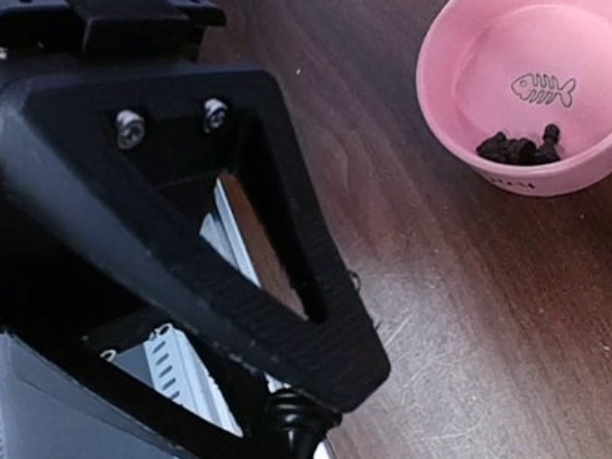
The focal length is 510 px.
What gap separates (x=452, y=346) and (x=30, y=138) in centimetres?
22.8

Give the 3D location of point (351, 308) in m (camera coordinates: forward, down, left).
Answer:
(0.092, 0.014, -0.008)

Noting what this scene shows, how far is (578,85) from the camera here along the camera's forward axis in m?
0.23

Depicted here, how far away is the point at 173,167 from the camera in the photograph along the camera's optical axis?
0.10 m

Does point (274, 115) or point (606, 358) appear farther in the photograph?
point (606, 358)

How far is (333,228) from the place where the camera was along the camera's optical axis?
0.32 meters

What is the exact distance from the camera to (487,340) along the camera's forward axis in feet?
0.79

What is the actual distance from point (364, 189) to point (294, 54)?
144 mm

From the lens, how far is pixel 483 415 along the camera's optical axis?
230 mm

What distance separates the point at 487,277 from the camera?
250mm

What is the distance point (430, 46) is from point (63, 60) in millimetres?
223

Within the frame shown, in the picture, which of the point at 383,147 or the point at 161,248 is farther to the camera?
the point at 383,147

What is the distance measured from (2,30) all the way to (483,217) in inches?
9.42

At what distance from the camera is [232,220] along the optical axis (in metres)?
0.38

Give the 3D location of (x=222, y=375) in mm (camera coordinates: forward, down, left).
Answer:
(129, 39, 22)

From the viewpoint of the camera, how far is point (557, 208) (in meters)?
0.23

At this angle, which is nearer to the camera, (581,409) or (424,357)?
(581,409)

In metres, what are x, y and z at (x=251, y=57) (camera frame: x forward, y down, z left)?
(0.421, -0.150, 0.047)

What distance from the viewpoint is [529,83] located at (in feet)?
0.82

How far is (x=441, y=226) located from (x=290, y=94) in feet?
0.55

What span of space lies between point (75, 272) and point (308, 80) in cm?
28.4

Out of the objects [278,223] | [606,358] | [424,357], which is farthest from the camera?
[424,357]

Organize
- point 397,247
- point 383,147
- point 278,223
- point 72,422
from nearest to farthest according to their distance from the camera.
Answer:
point 278,223 → point 397,247 → point 383,147 → point 72,422
